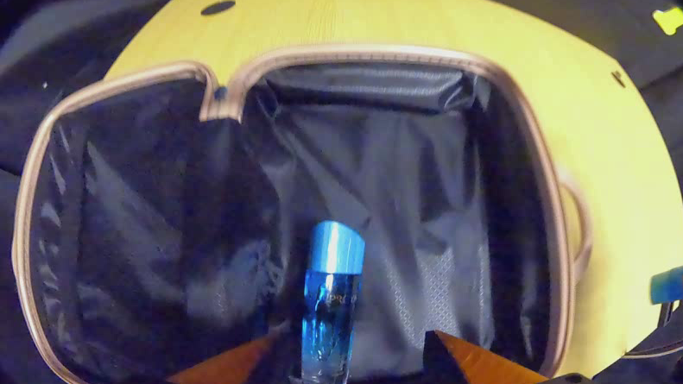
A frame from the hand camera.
Query: From where this photo was taken, how far away is the spot at pixel column 338, row 105? In mm, please. No need to be exact.
Result: Approximately 216 mm.
Query: Estimate the distance from the camera to the spot at pixel column 509, row 152. In mm, please. No need to be exact.
Result: Approximately 173 mm.
Query: Kindly provide the distance between the spot at pixel column 396, row 195 and the spot at pixel column 338, row 105. In mm, please. No need to be exact.
Result: Approximately 94 mm.
